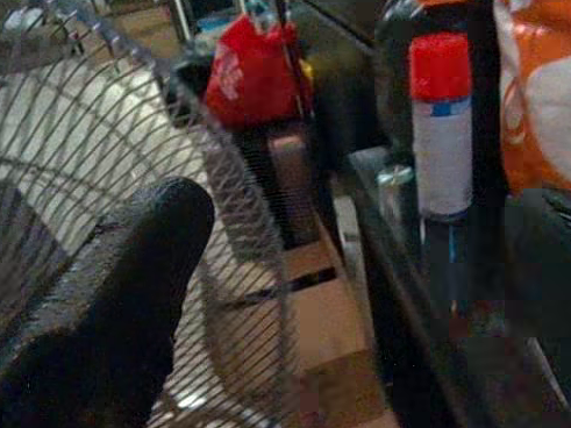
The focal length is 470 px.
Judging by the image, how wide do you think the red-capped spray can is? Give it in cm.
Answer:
6.1 cm
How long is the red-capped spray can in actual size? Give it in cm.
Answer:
20.6 cm
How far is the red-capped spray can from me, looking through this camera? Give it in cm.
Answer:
45.4 cm
